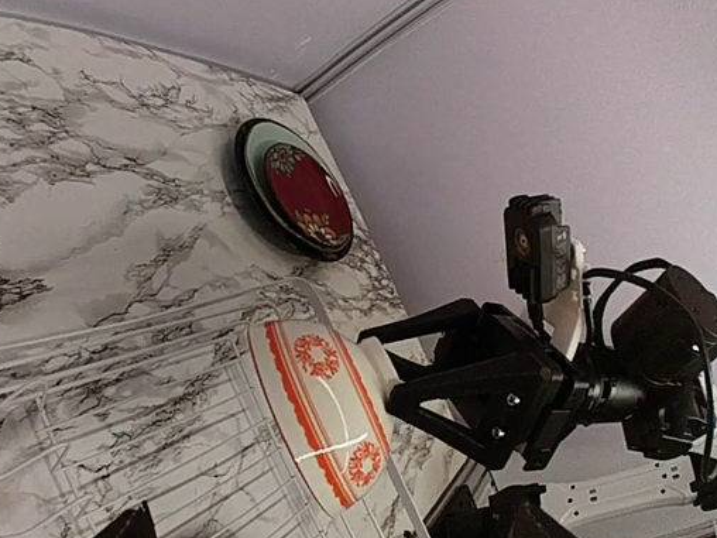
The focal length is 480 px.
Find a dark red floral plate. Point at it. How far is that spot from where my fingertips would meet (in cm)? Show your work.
Where the fingertips would meet: pixel (331, 537), depth ≈ 9.3 cm
Dark red floral plate: pixel (309, 196), depth ≈ 62.9 cm
Ahead = object depth - fingertip depth = 62.9 - 9.3 = 53.6 cm
Right of the fingertips ≈ -2.4 cm
Down from the fingertips ≈ -17.7 cm
Straight-line distance = √(ahead² + right² + down²) = √(53.6² + (-2.4)² + (-17.7)²) = 56.5 cm
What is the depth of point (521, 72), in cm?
65.8
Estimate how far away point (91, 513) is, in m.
0.278
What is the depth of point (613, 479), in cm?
46.7
